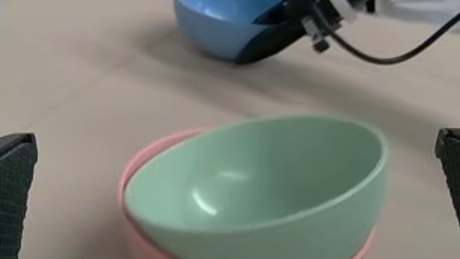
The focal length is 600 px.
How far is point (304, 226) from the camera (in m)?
0.246
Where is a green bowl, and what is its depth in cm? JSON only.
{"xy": [271, 199], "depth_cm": 35.6}
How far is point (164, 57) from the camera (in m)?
0.592
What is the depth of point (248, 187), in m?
0.360
